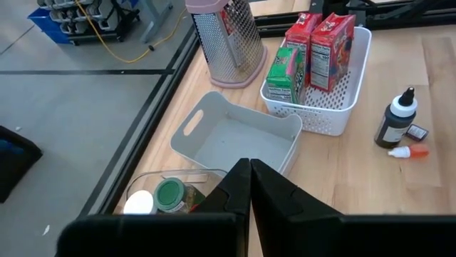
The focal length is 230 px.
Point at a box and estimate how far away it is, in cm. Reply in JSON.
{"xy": [331, 38], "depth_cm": 36.1}
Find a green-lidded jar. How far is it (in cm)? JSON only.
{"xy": [176, 195], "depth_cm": 30.2}
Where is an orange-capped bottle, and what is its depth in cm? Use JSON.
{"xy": [415, 150], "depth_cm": 33.9}
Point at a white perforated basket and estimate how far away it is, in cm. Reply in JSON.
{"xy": [325, 111], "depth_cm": 33.9}
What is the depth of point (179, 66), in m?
0.625
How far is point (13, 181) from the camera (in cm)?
187.0
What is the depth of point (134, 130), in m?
1.854
